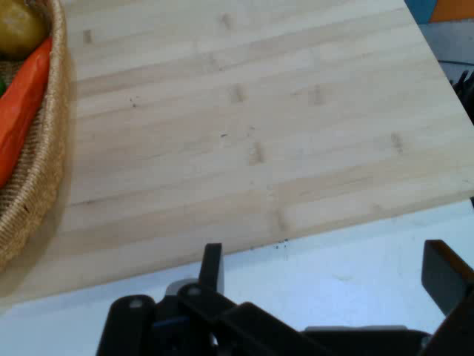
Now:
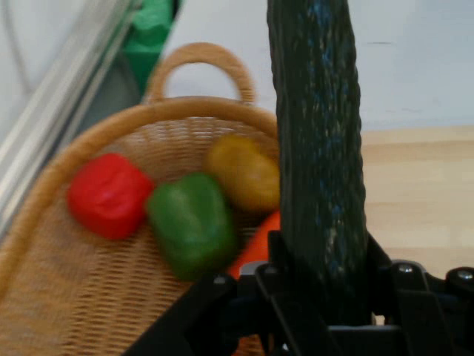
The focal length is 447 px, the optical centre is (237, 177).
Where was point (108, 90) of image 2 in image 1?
out of view
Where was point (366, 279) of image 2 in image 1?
out of view
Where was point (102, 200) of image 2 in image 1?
out of view
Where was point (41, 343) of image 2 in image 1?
out of view
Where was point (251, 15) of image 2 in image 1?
out of view
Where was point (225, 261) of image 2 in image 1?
out of view
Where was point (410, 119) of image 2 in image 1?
out of view
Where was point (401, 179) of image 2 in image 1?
[155, 13]
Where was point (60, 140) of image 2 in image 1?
out of view
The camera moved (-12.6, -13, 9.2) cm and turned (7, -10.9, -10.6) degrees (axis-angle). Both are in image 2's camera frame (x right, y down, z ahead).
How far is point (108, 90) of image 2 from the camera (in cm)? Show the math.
Match in image 1: out of view, so can't triangulate
Estimated depth ≈ 79.3 cm
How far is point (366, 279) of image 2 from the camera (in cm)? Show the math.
Match in image 1: out of view, so can't triangulate
Estimated depth ≈ 14.8 cm
